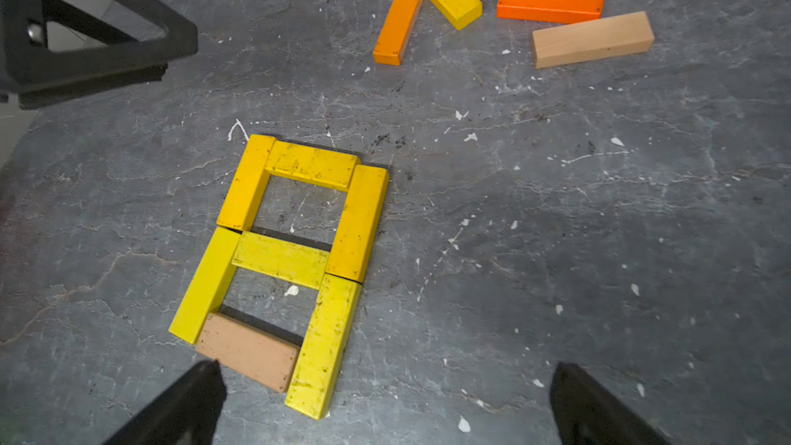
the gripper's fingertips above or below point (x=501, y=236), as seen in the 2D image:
below
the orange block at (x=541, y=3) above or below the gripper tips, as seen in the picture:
above
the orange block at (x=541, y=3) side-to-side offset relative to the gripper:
0.136 meters right
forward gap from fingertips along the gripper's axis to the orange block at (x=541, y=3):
0.295 meters
